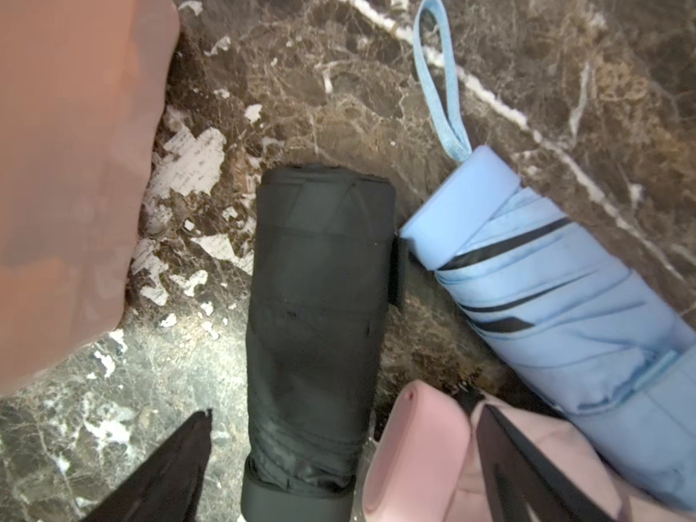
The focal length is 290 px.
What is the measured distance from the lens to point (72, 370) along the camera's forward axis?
0.152 m

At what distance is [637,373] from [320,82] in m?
0.180

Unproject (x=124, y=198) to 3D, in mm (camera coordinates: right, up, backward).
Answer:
(-106, 28, -132)

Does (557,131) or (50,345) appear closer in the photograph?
(50,345)

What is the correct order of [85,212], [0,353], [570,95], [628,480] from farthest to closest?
1. [570,95]
2. [628,480]
3. [85,212]
4. [0,353]

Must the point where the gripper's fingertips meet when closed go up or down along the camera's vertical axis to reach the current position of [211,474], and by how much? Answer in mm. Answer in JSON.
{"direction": "down", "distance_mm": 58}

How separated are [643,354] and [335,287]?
11.8 cm

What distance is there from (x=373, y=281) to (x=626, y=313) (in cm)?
9.6

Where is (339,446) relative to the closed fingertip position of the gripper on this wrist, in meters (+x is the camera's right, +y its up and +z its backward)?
(-0.003, -0.023, -0.031)

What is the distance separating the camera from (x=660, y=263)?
0.519 ft

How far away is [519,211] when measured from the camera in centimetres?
12.7

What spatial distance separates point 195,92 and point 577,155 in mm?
199

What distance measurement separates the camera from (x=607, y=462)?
132 mm

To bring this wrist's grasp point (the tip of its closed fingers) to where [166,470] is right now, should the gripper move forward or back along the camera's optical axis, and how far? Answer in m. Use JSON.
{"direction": "back", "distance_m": 0.023}

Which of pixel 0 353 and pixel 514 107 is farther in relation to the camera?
pixel 514 107

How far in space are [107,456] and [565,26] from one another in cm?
32.2

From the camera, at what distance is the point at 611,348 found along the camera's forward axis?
11.8 cm

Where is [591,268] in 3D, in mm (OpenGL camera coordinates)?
(96, -3, -122)

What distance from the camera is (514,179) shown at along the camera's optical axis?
129 mm

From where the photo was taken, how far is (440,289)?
15.6 centimetres

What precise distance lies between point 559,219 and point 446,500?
112 millimetres

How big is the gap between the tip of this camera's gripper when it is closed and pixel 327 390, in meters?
0.030

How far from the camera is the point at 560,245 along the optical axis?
4.85 inches

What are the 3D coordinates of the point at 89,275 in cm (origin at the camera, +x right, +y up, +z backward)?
(-11.2, -0.6, -11.8)

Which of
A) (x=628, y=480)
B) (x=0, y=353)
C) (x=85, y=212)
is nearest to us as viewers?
(x=0, y=353)

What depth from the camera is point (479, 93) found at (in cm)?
15.4

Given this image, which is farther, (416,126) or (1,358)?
(416,126)
